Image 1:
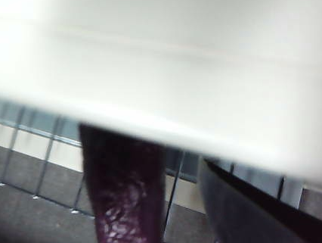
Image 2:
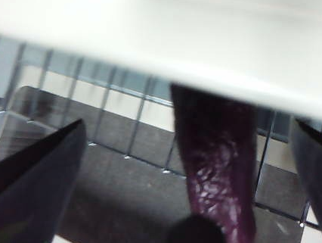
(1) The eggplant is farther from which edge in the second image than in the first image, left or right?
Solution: Left
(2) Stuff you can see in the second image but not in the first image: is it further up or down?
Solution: Down
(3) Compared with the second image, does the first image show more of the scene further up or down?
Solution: Up
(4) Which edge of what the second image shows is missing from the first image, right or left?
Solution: Left
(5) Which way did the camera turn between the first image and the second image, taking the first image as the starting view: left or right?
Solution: Left
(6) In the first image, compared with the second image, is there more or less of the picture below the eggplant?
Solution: Less
